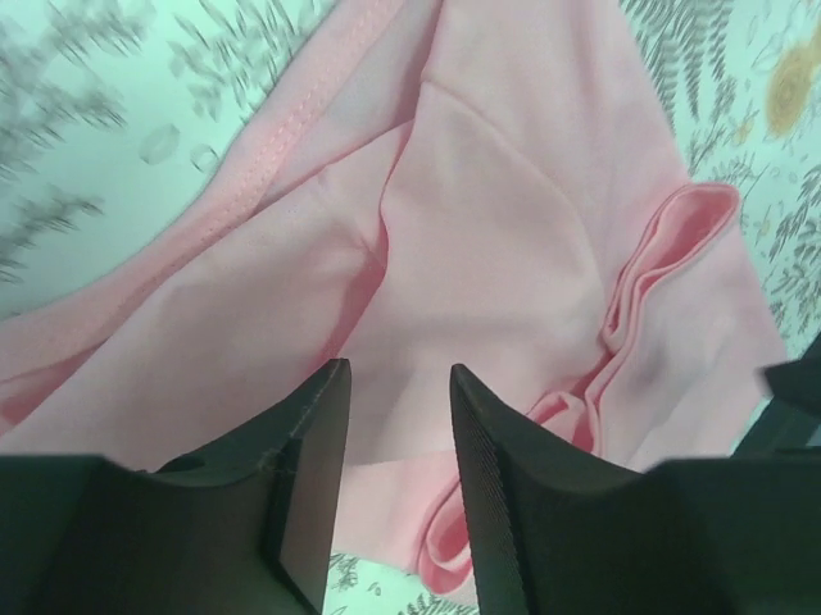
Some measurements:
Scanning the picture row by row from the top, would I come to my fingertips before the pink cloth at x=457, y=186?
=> no
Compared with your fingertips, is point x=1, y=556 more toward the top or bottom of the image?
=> bottom
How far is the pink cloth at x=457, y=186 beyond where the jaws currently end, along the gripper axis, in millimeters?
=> 56
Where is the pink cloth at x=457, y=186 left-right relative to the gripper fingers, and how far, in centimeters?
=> right by 2.0
